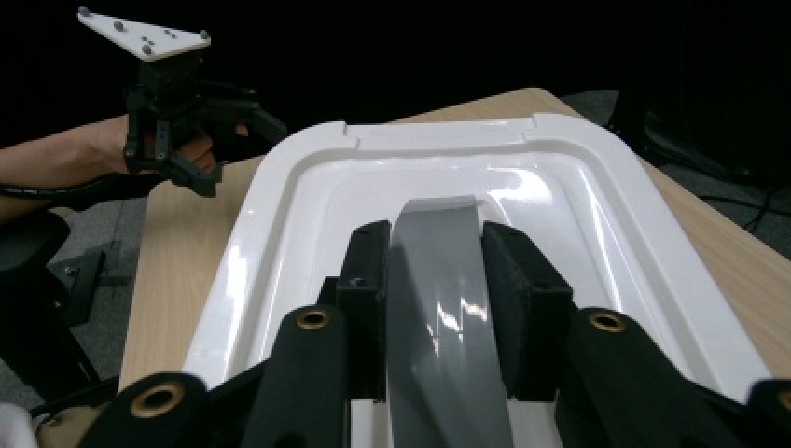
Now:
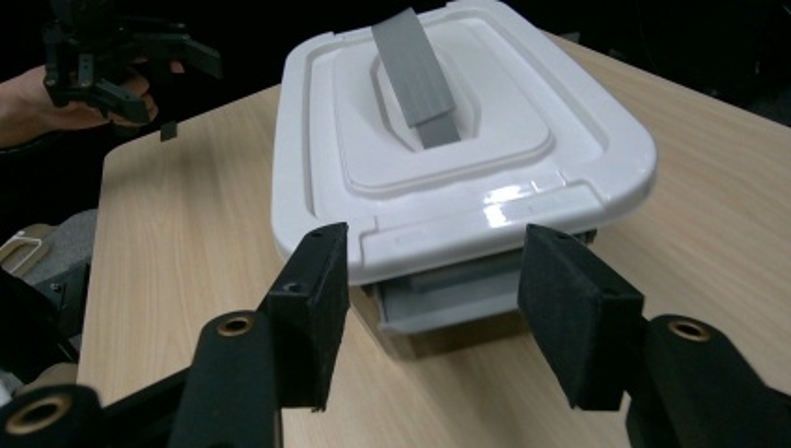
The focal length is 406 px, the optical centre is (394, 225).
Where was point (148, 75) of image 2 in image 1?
[213, 134]
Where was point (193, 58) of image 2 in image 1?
[259, 126]
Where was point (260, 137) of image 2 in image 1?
hidden
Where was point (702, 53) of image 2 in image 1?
[740, 132]
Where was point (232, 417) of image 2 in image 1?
on the gripper
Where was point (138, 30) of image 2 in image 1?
[208, 97]
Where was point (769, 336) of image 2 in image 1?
out of view
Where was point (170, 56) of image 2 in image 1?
[237, 121]
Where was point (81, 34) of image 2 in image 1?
[156, 102]
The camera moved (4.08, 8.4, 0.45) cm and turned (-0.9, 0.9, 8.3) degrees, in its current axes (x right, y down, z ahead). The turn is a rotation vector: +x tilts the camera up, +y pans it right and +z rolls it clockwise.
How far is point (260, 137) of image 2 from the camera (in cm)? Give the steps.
Match in image 1: hidden, so can't triangulate
Estimated depth ≈ 49.2 cm
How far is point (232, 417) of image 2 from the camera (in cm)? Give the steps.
Match in image 1: it moves with the camera, so can't triangulate
Estimated depth ≈ 4.8 cm
